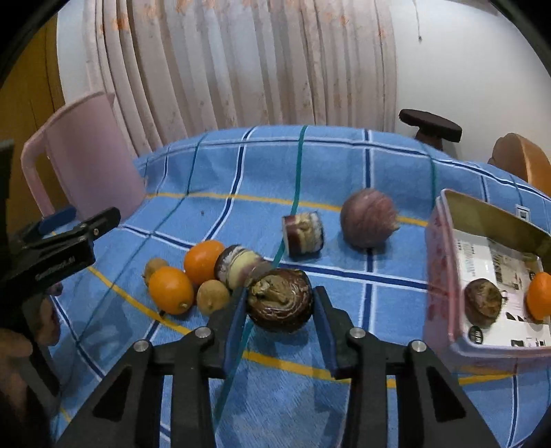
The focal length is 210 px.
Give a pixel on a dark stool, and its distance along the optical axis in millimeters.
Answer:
(430, 128), 1208 millimeters

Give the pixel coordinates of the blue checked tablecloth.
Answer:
[344,165]

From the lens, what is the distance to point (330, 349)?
2.83 inches

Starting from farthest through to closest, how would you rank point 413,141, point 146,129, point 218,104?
point 218,104 → point 146,129 → point 413,141

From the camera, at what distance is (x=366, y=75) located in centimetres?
128.5

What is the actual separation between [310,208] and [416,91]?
238.6 centimetres

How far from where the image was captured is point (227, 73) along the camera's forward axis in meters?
0.775

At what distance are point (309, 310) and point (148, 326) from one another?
0.437 feet

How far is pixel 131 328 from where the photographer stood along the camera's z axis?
0.138 meters

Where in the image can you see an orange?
(538, 295)

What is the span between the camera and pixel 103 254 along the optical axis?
21.1cm

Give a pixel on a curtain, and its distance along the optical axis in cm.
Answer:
(241,69), 80.6 cm

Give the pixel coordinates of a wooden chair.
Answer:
[516,155]

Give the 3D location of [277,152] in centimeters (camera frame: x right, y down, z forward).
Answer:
(0.0, -10.1, 24.0)

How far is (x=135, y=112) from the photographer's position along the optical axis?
579 mm

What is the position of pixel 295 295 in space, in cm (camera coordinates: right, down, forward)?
(0.9, 3.0, 10.7)

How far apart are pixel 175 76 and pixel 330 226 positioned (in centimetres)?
95.4

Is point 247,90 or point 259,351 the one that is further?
point 247,90

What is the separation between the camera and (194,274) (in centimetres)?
15.3

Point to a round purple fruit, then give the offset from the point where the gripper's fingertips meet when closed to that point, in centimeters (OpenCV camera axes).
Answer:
(368, 219), offset (6.8, -5.0, 2.2)

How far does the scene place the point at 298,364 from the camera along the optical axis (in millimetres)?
115

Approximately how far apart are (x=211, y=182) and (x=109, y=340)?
22.4cm

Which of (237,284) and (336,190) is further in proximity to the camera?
(336,190)
